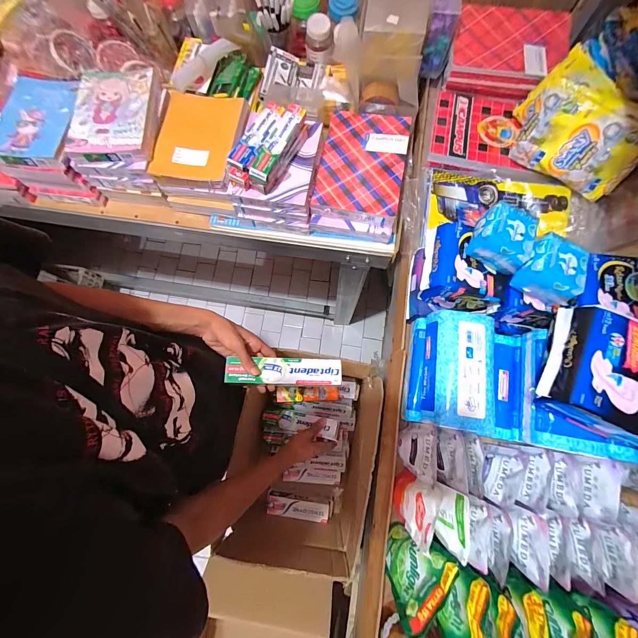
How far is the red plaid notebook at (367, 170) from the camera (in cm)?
63.2
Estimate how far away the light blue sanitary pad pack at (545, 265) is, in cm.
45.9
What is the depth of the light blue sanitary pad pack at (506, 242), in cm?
47.6
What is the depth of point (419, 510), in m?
0.461
